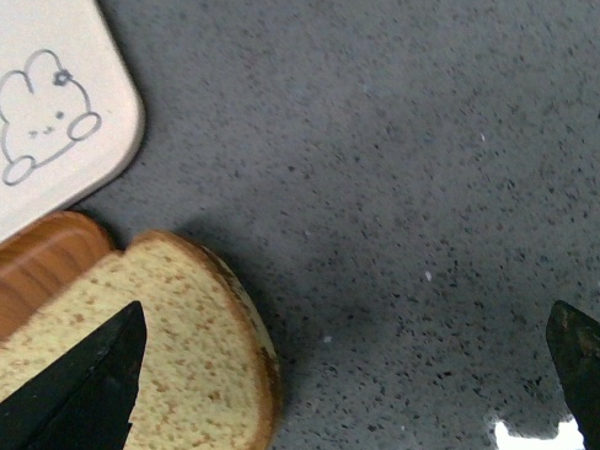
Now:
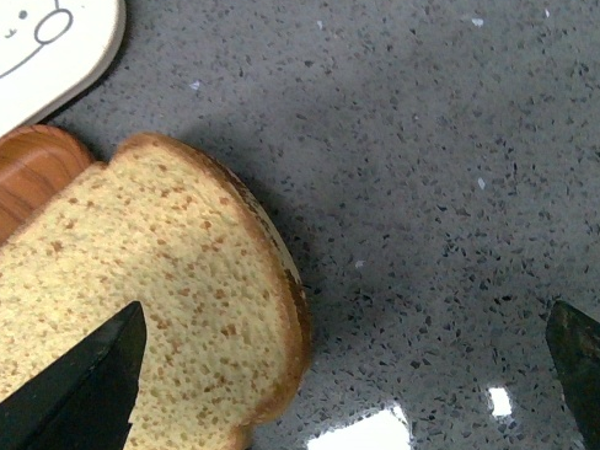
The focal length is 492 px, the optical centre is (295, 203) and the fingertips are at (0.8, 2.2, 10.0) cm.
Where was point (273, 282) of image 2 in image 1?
[251, 357]
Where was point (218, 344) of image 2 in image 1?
[205, 407]
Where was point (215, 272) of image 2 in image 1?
[206, 347]
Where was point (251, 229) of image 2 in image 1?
[235, 313]
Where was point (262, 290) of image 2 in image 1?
[242, 364]
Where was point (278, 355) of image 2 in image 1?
[253, 418]
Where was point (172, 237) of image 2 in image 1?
[173, 316]
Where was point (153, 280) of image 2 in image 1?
[155, 351]
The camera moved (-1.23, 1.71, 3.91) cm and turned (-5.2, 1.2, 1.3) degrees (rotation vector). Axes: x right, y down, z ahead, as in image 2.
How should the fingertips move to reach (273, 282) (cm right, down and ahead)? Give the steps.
Same point in image 1: (251, 357)
Lens distortion: small
Corrected for the turn = (251, 357) rotated by (5.2, -1.2, -1.3) degrees = (245, 310)
Parallax in x = 245 - 273 = -28 px
Pixels from centre = 245 - 295 = -50 px
Depth = (focal length * move right - pixels from centre * move ahead) / parallax = (492 * (-1.23) - (-50) * 3.91) / (-28) = (-605.16 - (-195.5)) / (-28) = -409.66 / (-28) = 14.6 cm
Right of the camera = (x - centre x) * depth / focal length = (273 - 295) * 14.6 / 492 = -0.7 cm
Down from the camera = (y - centre y) * depth / focal length = (282 - 203) * 14.6 / 492 = 2.3 cm
From the fingertips = (right, down, depth) - fingertips = (-0.7, 2.3, 14.6) - (0.8, 2.2, 10.0) = (-1.5, 0.1, 4.6) cm
Would the fingertips close on that exact spot? no
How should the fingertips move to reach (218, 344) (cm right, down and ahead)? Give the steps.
Same point in image 1: (205, 407)
Lens distortion: small
Corrected for the turn = (205, 407) rotated by (5.2, -1.2, -1.3) degrees = (201, 359)
Parallax in x = 201 - 218 = -17 px
Pixels from centre = 201 - 295 = -94 px
Depth = (focal length * move right - pixels from centre * move ahead) / parallax = (492 * (-1.23) - (-94) * 3.91) / (-17) = (-605.16 - (-367.54)) / (-17) = -237.62 / (-17) = 14.0 cm
Right of the camera = (x - centre x) * depth / focal length = (218 - 295) * 14.0 / 492 = -2.2 cm
Down from the camera = (y - centre y) * depth / focal length = (344 - 203) * 14.0 / 492 = 4.0 cm
From the fingertips = (right, down, depth) - fingertips = (-2.2, 4.0, 14.0) - (0.8, 2.2, 10.0) = (-3.0, 1.8, 4.0) cm
Would the fingertips close on that exact spot? no
